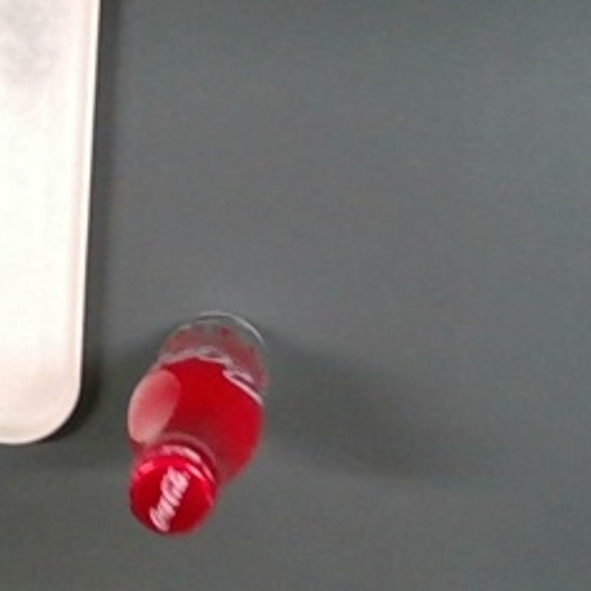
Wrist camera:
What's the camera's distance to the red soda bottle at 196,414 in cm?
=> Approximately 33.4 cm.
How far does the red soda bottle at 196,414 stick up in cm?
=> Approximately 17.7 cm.
